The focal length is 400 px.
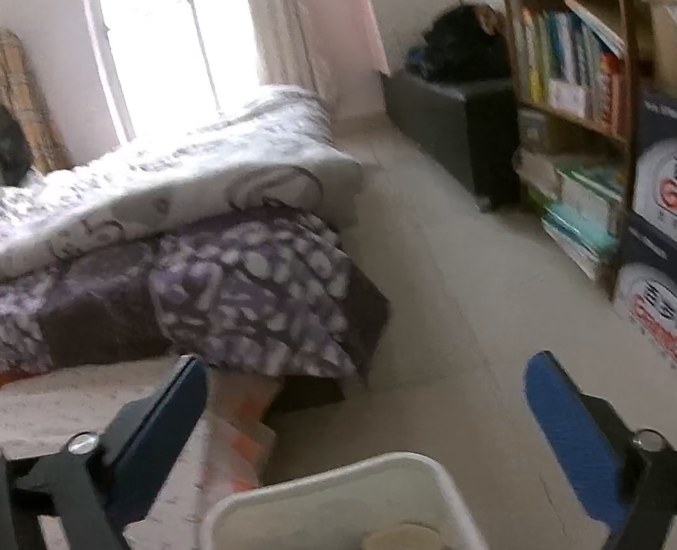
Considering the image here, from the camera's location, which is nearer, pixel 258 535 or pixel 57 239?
pixel 258 535

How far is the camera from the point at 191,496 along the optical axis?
32.2 centimetres

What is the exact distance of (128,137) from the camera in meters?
2.36

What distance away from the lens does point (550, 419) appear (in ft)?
0.29

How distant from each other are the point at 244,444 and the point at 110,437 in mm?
451

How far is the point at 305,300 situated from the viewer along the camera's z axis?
529 millimetres

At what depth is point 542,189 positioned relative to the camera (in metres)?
0.93

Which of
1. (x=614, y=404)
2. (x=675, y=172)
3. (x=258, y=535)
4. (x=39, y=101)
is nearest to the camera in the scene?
(x=258, y=535)

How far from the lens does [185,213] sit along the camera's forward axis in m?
0.62

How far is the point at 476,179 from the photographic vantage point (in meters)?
1.11

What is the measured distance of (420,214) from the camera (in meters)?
1.27

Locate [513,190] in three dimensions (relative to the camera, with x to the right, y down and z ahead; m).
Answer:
(0.536, -0.254, 1.120)

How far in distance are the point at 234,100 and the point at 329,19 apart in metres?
0.80

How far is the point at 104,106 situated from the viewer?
219.4 cm

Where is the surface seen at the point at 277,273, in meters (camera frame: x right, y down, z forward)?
(-0.081, -0.001, 0.524)

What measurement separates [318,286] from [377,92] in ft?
6.88

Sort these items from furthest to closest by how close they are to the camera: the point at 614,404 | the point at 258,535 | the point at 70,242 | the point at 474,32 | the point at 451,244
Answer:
1. the point at 474,32
2. the point at 451,244
3. the point at 70,242
4. the point at 614,404
5. the point at 258,535

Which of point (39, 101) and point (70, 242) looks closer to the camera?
point (70, 242)

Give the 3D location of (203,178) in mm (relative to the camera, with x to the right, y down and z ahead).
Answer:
(-223, -154, 613)

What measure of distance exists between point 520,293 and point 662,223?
0.38m

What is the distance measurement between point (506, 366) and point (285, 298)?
0.44 metres

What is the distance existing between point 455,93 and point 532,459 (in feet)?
3.19

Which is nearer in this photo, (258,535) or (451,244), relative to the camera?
(258,535)
